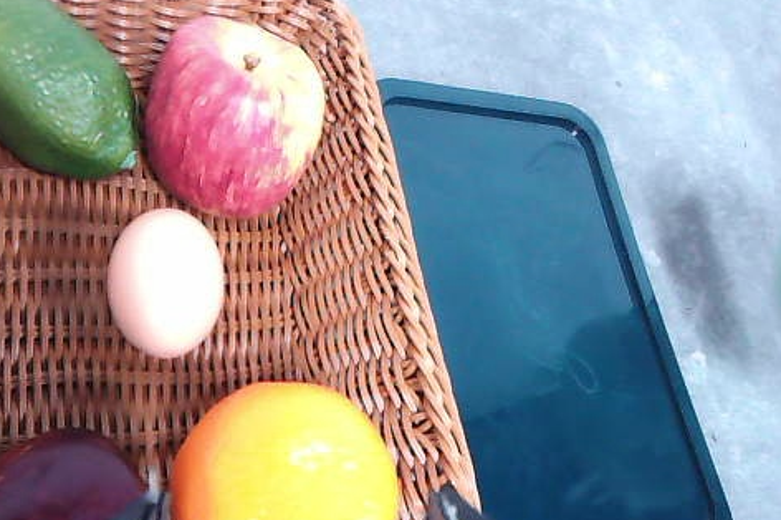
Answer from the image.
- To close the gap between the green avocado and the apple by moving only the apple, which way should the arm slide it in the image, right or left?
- left
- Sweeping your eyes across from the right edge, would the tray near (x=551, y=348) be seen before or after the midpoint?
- before
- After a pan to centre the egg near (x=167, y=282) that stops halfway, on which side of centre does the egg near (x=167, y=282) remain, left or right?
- left
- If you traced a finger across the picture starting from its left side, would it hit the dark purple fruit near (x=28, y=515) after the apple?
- no
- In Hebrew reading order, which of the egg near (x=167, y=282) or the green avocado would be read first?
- the egg
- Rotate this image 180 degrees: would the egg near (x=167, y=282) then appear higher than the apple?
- yes
